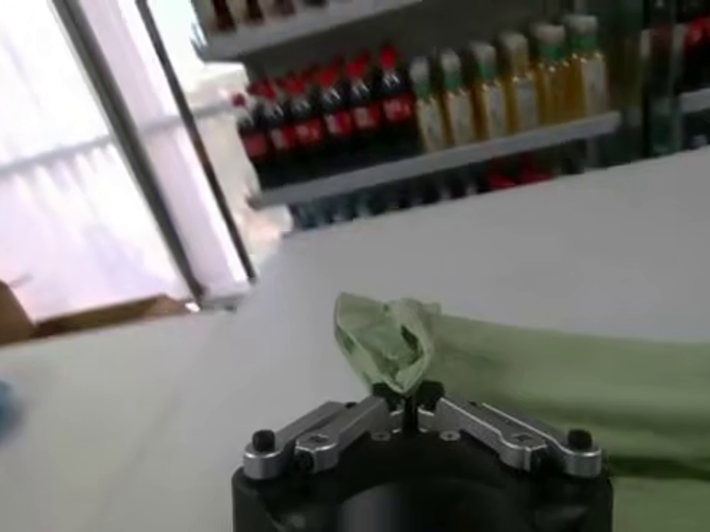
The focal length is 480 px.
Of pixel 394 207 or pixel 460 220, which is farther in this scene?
pixel 394 207

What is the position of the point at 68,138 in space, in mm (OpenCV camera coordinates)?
(-1140, -509, 1951)

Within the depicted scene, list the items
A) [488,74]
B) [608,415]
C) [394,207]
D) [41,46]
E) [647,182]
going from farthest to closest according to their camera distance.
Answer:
1. [41,46]
2. [394,207]
3. [488,74]
4. [647,182]
5. [608,415]

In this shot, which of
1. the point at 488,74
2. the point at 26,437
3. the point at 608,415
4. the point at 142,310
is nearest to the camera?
the point at 608,415

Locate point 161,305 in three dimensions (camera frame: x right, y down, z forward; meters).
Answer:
(-0.819, 0.169, 2.056)

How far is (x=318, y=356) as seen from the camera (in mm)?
404

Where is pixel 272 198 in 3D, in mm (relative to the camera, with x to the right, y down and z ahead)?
(-205, -168, 1210)

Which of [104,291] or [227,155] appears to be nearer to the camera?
[227,155]

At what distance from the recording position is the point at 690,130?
3.886 ft

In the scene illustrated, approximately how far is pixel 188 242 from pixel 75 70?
752mm

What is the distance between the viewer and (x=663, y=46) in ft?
2.88

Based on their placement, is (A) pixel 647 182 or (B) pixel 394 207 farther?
(B) pixel 394 207

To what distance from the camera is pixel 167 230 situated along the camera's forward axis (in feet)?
6.65

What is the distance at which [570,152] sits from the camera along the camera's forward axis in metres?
1.24

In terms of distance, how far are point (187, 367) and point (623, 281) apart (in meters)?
0.39

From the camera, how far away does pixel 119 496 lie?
32.6cm

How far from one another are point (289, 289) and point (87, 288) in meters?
2.10

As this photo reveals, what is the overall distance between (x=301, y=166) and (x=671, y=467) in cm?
105.9

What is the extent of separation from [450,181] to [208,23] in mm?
702

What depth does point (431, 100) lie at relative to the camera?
3.520ft

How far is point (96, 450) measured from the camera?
0.38 metres

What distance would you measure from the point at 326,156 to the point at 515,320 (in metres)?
0.88

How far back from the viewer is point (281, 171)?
1.21 meters
